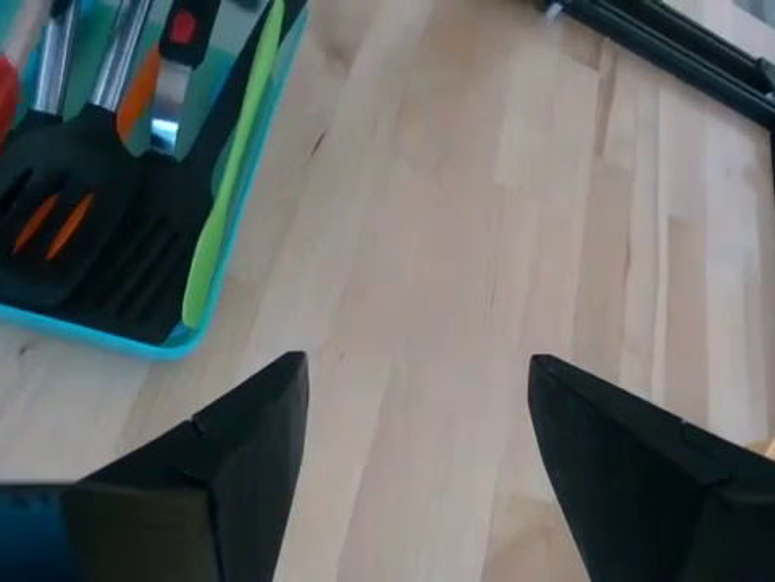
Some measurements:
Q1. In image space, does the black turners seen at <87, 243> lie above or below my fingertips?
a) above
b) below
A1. a) above

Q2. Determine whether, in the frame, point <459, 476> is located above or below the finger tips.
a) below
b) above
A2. a) below

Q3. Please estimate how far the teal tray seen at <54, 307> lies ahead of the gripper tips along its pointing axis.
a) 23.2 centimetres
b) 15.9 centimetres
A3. b) 15.9 centimetres

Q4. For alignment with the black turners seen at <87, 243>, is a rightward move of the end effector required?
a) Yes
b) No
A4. b) No

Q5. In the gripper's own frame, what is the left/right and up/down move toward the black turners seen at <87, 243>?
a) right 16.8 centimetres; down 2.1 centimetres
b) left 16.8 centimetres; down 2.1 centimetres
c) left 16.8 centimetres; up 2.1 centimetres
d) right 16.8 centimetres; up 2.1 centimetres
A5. b) left 16.8 centimetres; down 2.1 centimetres

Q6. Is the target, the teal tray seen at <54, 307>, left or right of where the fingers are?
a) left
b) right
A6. a) left

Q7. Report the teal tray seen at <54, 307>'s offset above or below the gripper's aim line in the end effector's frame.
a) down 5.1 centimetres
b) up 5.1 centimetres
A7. a) down 5.1 centimetres

